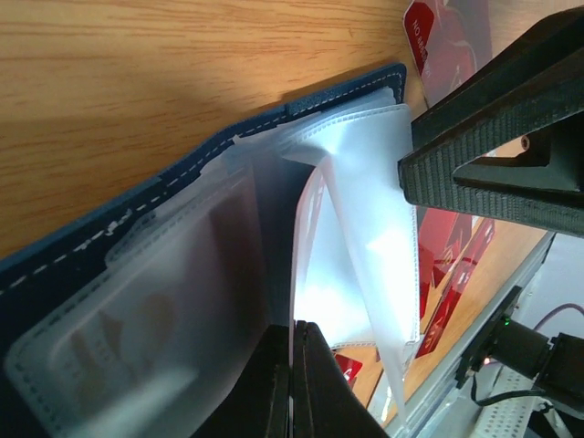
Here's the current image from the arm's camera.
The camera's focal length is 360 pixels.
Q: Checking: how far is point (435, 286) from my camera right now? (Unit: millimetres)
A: 256
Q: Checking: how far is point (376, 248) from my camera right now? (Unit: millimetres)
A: 137
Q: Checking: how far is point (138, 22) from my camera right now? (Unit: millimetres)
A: 66
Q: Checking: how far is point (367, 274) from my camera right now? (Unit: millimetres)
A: 139
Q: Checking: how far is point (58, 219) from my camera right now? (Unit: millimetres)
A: 68
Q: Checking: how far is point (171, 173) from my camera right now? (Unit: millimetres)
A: 79
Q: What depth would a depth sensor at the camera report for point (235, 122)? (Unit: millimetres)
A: 89
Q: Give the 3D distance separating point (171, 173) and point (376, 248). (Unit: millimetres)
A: 86
